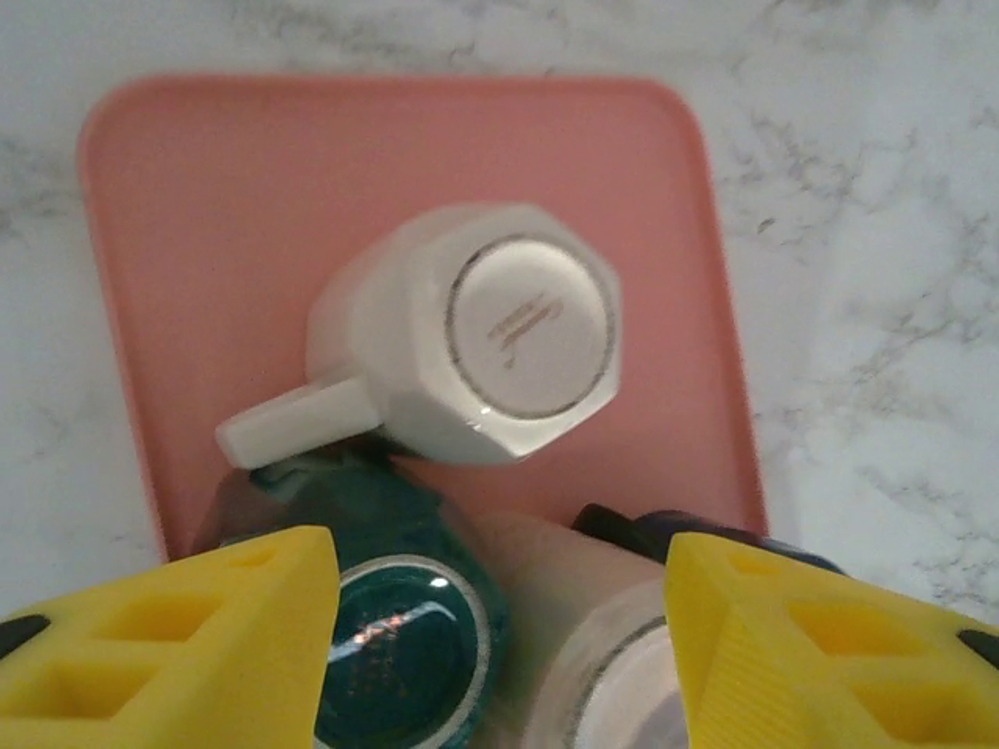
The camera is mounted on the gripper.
fingertips to the pink tray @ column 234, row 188 (inches) ... 4.0 left, 0.8 up, 6.3 forward
